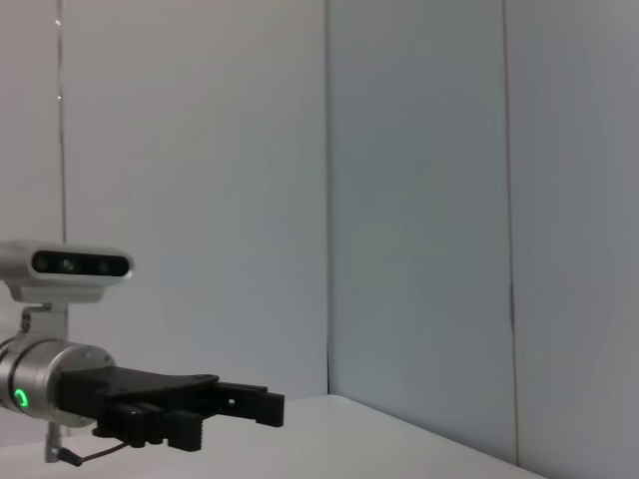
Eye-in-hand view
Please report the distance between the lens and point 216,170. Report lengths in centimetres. Approx. 89.8 centimetres.
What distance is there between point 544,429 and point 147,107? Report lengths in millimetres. Approx. 650 millimetres.
